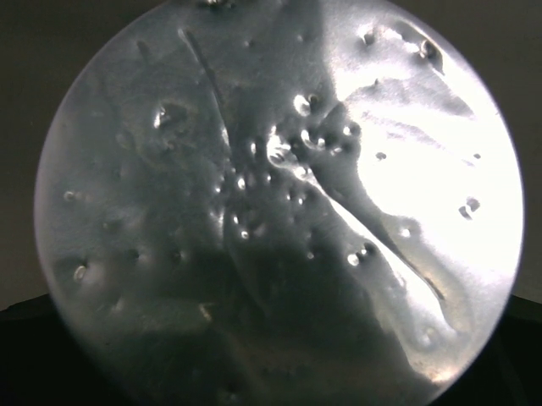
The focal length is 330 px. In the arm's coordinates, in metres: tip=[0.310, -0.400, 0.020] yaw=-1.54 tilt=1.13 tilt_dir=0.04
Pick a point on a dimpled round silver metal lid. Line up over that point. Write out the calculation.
Dimpled round silver metal lid: pixel (279, 209)
Spot straight below the gripper: (277, 246)
Offset right in the picture ≈ 0.005 m
Offset up in the picture ≈ -0.007 m (measured in the arm's xy plane; from this camera angle, the point appears above the landing spot)
Picture right, in the arm's axes = (cos(yaw), sin(yaw)) = (cos(-1.54), sin(-1.54)) = (0.031, -1.000)
Picture up, in the arm's axes = (-sin(yaw), cos(yaw)) = (1.000, 0.031)
Move = offset right × picture right + offset up × picture up = 0.005 × (0.031, -1.000) + (-0.007) × (1.000, 0.031) = (-0.007, -0.005) m
New position = tip + move = (0.310, -0.400) + (-0.007, -0.005) = (0.303, -0.405) m
Distance to move = √((-0.007)² + (-0.005)²) = 0.009 m
Already lined up (within 0.02 m)? 0.009 < 0.02, so yes
